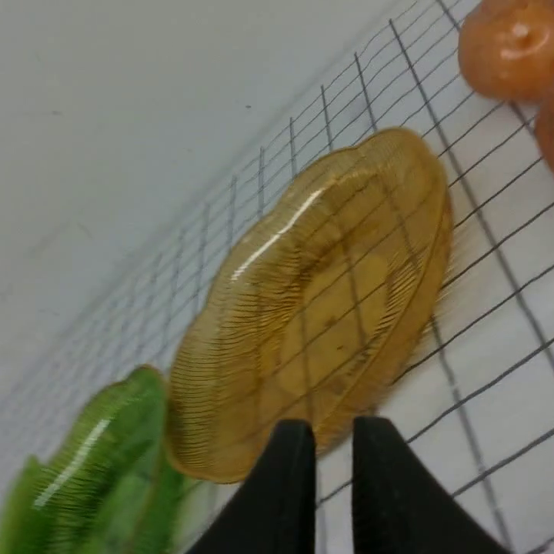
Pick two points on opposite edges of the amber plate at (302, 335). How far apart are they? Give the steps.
Real span ≈ 23.5 cm
Edge pixels: (221, 481), (413, 133)
Span in the image = √((413 − 221)² + (481 − 133)²) = 397 px
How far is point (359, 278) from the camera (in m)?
0.455
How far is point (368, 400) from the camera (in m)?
0.333
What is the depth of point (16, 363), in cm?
100.5
